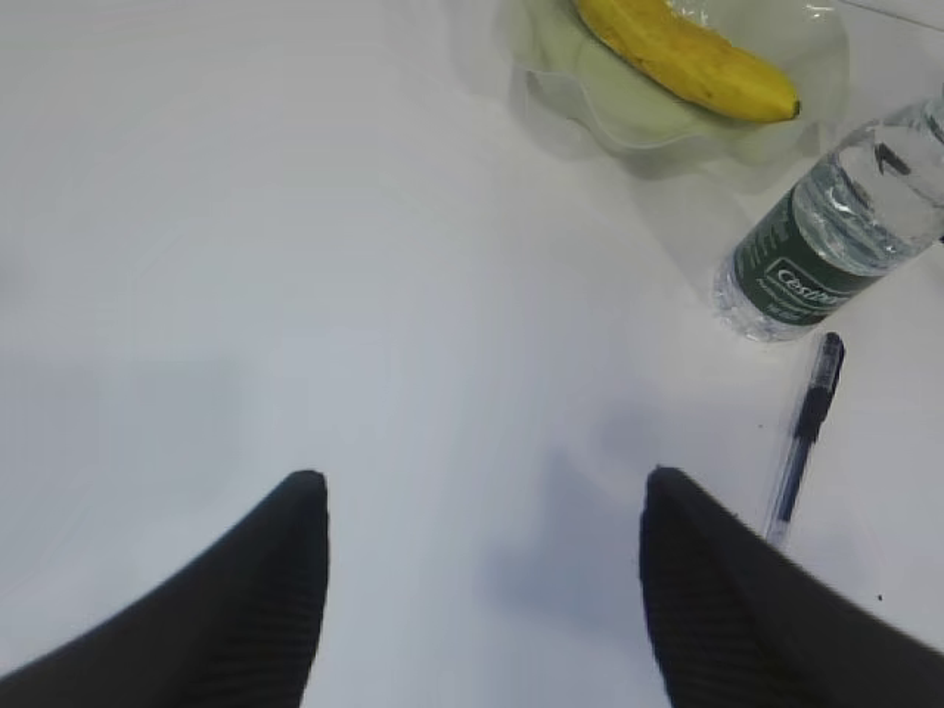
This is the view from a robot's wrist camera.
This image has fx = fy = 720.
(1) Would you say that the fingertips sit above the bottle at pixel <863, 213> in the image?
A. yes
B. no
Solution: B. no
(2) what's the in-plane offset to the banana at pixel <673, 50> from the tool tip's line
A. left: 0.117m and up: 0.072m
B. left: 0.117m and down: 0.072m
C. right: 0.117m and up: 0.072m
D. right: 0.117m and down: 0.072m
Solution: C. right: 0.117m and up: 0.072m
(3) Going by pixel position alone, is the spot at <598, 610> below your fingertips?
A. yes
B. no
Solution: A. yes
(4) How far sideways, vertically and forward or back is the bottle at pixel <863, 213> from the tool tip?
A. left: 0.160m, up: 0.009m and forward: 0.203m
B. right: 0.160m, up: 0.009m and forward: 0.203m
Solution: B. right: 0.160m, up: 0.009m and forward: 0.203m
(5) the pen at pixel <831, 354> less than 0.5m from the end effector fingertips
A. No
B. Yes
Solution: B. Yes
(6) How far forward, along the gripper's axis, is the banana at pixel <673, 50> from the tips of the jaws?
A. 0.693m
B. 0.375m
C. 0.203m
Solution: B. 0.375m
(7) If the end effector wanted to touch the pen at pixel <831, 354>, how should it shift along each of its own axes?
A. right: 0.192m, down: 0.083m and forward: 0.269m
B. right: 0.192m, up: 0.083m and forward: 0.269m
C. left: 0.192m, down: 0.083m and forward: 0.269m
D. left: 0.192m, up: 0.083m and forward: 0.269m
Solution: A. right: 0.192m, down: 0.083m and forward: 0.269m
